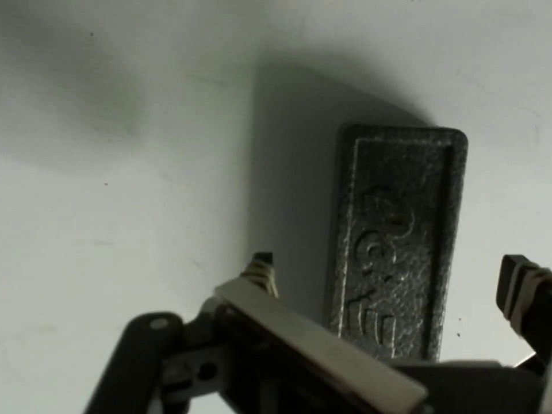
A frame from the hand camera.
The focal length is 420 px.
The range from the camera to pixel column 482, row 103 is 18.8 centimeters.
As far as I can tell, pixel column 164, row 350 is 9.6 centimeters from the camera.
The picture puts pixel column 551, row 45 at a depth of 18.0 centimeters.
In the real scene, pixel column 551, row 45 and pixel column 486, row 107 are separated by 3.8 centimeters, point to point.
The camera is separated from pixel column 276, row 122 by 19.7 centimeters.
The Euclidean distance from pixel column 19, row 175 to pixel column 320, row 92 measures 15.0 centimeters.
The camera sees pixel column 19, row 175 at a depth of 21.3 centimeters.
